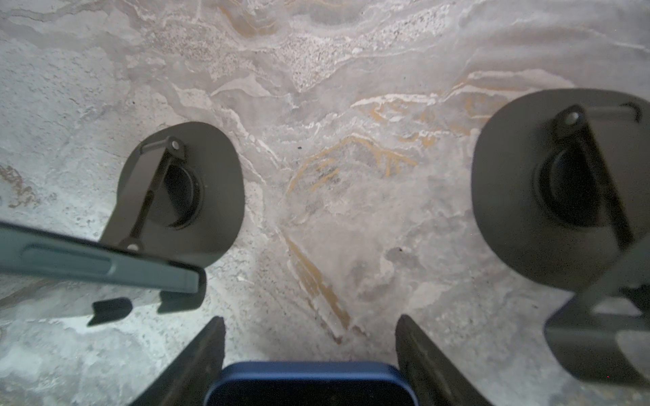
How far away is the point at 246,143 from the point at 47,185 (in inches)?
5.69

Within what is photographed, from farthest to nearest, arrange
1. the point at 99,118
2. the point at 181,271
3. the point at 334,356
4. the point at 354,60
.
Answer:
the point at 99,118
the point at 354,60
the point at 334,356
the point at 181,271

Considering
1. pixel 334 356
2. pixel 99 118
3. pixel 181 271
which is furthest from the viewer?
pixel 99 118

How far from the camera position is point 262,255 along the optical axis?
0.12 m

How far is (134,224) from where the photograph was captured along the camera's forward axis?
0.09 m

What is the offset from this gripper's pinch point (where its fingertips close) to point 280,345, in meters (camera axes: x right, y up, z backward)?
(-0.013, -0.016, -0.015)

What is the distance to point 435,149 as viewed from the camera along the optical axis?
0.361ft

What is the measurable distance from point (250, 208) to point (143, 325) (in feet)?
0.28

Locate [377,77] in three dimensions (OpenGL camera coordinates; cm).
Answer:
(3.7, 6.0, -12.1)

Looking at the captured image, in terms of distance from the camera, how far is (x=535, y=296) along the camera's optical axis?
3.69 inches

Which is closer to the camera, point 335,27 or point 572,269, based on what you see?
point 572,269

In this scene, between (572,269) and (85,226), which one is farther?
(85,226)

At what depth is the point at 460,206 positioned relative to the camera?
104mm

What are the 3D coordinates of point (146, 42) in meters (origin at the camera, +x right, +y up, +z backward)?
(-0.111, 0.100, -0.155)

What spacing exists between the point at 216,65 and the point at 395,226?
5.41 inches

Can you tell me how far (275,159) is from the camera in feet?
0.41

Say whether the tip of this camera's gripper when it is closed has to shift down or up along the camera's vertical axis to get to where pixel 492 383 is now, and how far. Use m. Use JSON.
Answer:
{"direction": "down", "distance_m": 0.020}

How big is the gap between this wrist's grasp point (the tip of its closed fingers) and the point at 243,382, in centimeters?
2.9

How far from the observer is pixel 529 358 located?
0.299ft

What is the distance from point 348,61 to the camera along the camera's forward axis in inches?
4.93

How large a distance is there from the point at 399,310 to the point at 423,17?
0.462 ft

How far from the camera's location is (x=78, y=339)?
0.429 feet

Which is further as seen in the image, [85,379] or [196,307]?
[85,379]

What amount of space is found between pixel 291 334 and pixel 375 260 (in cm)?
5.2

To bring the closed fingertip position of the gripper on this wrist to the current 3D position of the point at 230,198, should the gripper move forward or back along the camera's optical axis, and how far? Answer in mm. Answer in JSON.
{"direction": "forward", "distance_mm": 30}

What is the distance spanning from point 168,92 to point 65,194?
9.3 centimetres

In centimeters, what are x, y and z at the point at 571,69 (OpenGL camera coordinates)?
(12.0, 5.5, -10.4)
